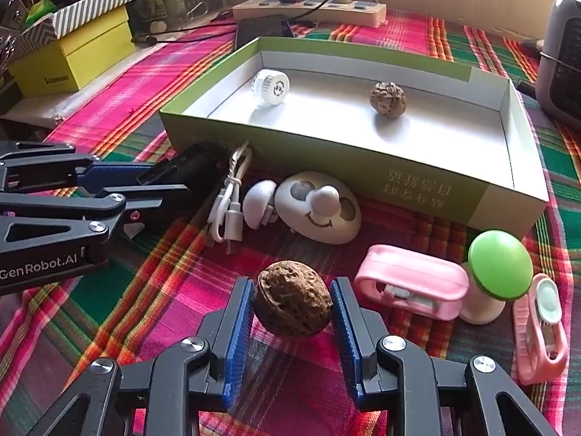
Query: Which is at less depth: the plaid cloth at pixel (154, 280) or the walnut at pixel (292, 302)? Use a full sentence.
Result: For the plaid cloth at pixel (154, 280) versus the walnut at pixel (292, 302), closer to the camera is the walnut.
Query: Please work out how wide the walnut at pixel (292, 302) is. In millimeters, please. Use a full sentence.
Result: The estimated width of the walnut at pixel (292, 302) is 27 millimeters.
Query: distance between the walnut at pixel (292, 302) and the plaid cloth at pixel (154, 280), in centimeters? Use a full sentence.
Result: The vector from the walnut at pixel (292, 302) to the plaid cloth at pixel (154, 280) has a length of 8.5 centimeters.
